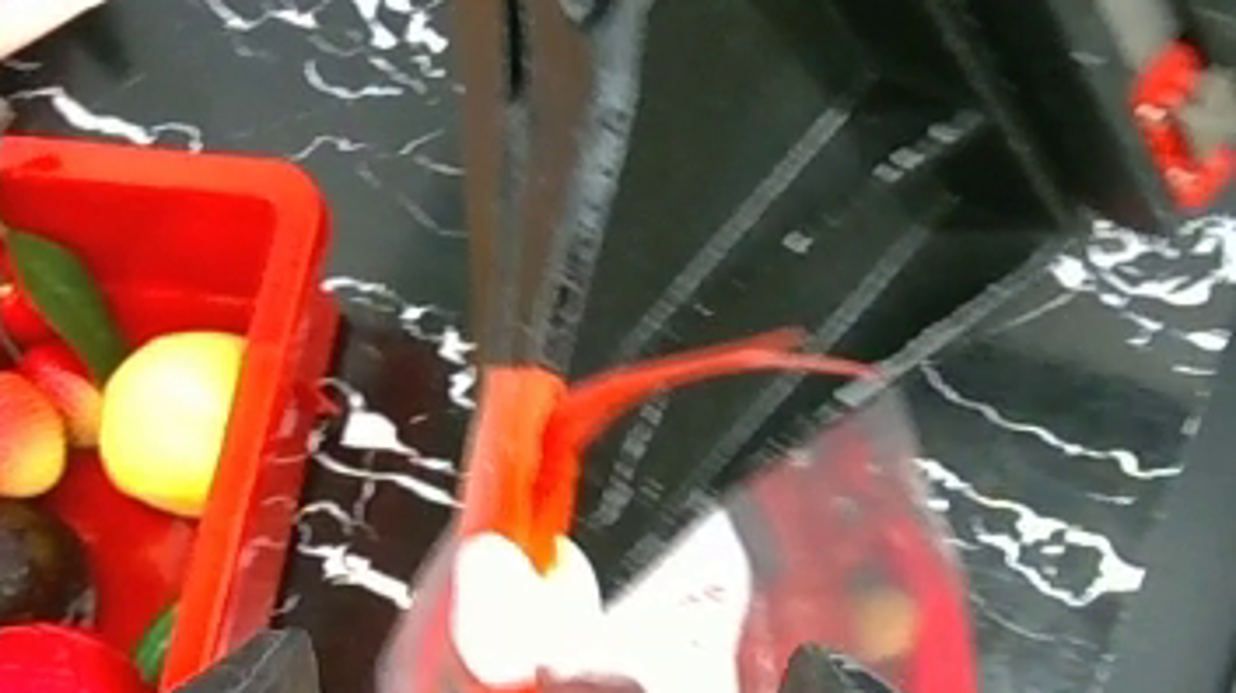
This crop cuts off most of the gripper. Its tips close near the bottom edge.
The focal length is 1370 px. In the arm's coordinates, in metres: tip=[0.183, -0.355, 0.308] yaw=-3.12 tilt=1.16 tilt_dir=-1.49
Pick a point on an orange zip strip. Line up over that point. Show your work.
Orange zip strip: pixel (537, 425)
Where the gripper would land: (551, 676)
Gap right in the picture ≈ 0.001 m
Gap up in the picture ≈ 0.024 m
Picture right, in the arm's axes = (cos(yaw), sin(yaw)) = (cos(-3.12), sin(-3.12)) = (-1.000, -0.022)
Picture up, in the arm's axes = (-sin(yaw), cos(yaw)) = (0.022, -1.000)
Move = gap right × picture right + gap up × picture up = 0.001 × (-1.000, -0.022) + 0.024 × (0.022, -1.000) = (0.000, -0.024) m
Target = tip + move = (0.183, -0.355) + (0.000, -0.024) = (0.183, -0.379) m
Length of the move = √(0.000² + (-0.024)²) = 0.024 m
Lined up to begin with (within 0.02 m)? 0.024 ≥ 0.02, so no
